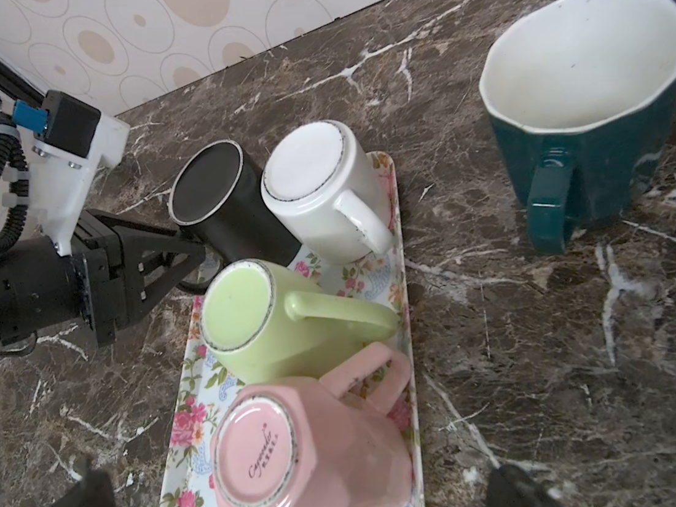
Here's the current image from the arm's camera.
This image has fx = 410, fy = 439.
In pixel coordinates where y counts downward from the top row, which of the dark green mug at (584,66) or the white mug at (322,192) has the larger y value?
the white mug

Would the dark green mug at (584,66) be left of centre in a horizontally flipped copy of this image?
yes

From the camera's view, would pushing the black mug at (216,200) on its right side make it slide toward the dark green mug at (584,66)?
no

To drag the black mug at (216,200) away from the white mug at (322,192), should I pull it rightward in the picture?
no

